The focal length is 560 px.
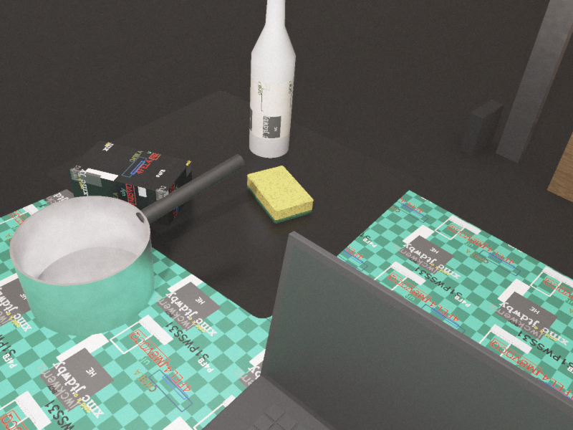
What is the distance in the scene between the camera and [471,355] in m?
0.469

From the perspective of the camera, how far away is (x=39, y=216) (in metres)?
0.749

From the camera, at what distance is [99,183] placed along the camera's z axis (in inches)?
34.23

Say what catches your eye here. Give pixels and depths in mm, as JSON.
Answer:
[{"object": "pot", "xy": [93, 254], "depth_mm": 820}, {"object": "box", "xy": [129, 175], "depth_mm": 868}, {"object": "sponge", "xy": [279, 194], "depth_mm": 917}]

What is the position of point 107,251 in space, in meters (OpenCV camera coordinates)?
(-0.263, 0.054, 0.825)

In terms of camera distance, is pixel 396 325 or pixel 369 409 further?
pixel 369 409

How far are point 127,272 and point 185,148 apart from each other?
1.379 ft

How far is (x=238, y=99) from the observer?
1.215 m

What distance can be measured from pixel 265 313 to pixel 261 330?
28 mm

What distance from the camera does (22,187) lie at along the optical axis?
2.190 m

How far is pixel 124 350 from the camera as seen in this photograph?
69.9cm

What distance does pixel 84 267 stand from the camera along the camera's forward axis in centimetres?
79.8

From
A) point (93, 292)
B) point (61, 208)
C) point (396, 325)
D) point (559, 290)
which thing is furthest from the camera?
point (559, 290)

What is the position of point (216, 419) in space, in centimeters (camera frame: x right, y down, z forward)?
(-7.7, 22.6, 62.2)

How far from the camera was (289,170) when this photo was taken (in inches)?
40.25

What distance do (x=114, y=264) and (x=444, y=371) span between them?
0.502m

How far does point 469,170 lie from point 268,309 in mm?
1932

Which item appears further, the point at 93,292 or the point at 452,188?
the point at 452,188
